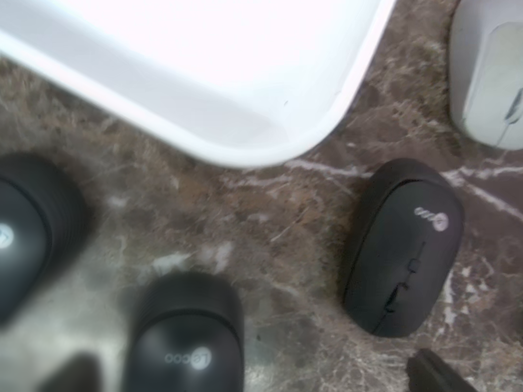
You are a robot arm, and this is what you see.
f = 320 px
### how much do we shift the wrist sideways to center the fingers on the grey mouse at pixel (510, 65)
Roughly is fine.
Estimate: 152 millimeters right.

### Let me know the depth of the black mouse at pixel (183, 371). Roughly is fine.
146 millimeters.

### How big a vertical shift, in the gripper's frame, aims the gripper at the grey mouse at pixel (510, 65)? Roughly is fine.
You need 62 millimeters up.

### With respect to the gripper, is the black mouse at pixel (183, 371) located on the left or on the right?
Looks like left.

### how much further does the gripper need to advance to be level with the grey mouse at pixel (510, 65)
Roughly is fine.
Close to 138 millimeters.

